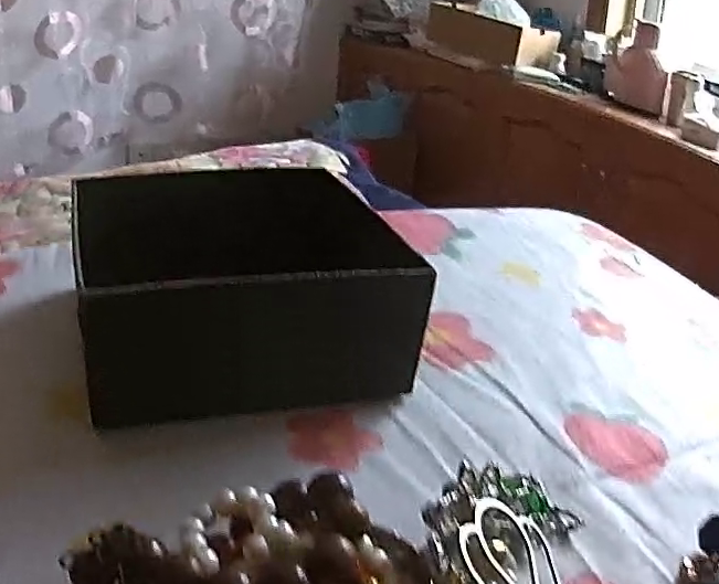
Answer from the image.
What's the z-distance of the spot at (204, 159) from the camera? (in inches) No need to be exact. 56
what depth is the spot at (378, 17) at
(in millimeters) 2179
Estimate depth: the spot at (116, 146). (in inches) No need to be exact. 81
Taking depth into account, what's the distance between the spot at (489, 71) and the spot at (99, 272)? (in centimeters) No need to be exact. 166
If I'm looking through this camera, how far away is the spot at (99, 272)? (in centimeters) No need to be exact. 31
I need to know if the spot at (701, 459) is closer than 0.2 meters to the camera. No
